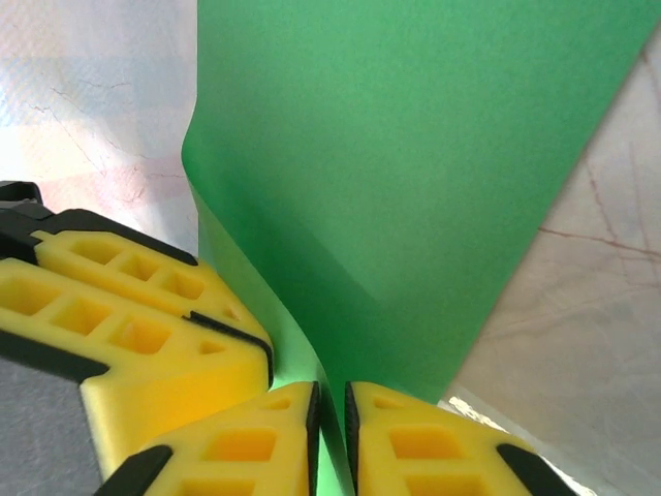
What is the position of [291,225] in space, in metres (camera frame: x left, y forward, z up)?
(0.009, 0.110, 0.006)

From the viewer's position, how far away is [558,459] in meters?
0.079

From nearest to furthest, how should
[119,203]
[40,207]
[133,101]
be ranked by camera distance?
[40,207] < [133,101] < [119,203]

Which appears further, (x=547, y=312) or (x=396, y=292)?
(x=396, y=292)

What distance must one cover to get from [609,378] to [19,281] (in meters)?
0.114

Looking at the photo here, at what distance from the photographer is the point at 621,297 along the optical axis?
2.45 inches

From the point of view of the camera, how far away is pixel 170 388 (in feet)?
0.258

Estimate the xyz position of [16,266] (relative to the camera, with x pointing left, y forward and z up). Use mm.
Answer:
(67, 87, -4)

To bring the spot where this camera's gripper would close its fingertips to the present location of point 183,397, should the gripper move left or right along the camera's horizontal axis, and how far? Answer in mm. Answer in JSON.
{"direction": "left", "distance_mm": 30}

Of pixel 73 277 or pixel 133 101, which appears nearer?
pixel 73 277

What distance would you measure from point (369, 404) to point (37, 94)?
243 mm

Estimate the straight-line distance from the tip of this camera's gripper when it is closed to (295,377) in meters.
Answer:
0.012

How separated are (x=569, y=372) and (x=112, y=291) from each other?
9.9cm

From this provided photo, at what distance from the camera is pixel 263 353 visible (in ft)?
0.314

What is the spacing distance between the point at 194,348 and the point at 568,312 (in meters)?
0.073

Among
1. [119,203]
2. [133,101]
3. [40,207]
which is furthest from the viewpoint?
[119,203]

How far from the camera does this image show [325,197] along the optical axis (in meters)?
0.098

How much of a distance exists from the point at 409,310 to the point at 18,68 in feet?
0.847

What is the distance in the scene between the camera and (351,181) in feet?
0.298

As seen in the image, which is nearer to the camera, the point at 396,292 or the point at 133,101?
the point at 396,292

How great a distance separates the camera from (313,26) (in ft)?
0.274

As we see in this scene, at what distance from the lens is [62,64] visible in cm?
18.0

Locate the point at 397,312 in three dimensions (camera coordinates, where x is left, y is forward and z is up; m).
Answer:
(-0.017, 0.095, -0.015)

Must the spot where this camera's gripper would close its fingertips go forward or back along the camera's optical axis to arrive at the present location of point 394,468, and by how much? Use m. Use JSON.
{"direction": "back", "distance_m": 0.035}

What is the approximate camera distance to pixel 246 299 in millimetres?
110

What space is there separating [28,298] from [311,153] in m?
0.069

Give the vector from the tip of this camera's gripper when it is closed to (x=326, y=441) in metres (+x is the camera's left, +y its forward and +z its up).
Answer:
(0.001, 0.002, -0.010)
